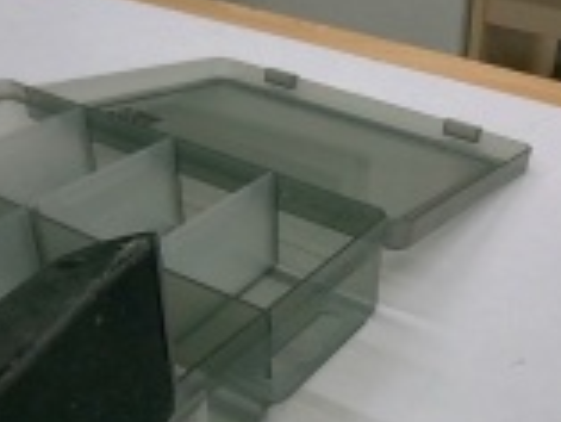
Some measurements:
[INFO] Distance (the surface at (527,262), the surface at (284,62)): 24.1 cm
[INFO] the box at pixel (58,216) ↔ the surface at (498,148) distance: 20.4 cm
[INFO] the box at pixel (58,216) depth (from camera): 28.1 cm
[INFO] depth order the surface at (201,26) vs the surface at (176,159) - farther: the surface at (201,26)
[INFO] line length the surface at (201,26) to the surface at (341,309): 34.7 cm
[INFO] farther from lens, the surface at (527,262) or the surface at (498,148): the surface at (498,148)
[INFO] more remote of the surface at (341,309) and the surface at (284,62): the surface at (284,62)
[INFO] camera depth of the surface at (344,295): 25.1 cm
